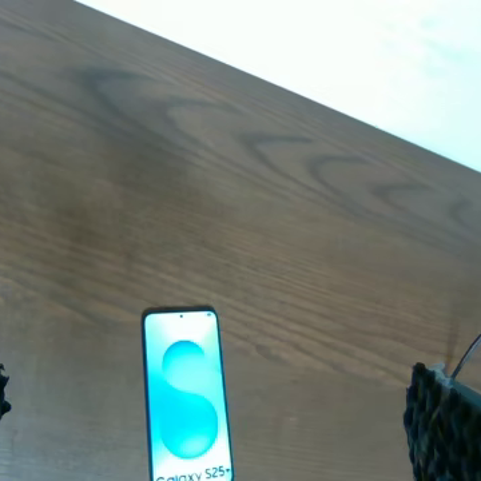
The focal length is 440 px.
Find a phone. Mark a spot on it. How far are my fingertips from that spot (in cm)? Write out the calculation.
Where the fingertips would meet: pixel (203, 394), depth ≈ 9.5 cm
Phone: pixel (191, 456), depth ≈ 38.0 cm
Forward = object depth - fingertip depth = 38.0 - 9.5 = 28.5 cm
Right of the fingertips ≈ -1.3 cm
Down from the fingertips ≈ 15.6 cm
Distance = √(forward² + right² + down²) = √(28.5² + (-1.3)² + 15.6²) = 32.5 cm
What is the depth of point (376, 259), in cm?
54.0
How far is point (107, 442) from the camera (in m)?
0.365
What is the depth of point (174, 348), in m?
0.403
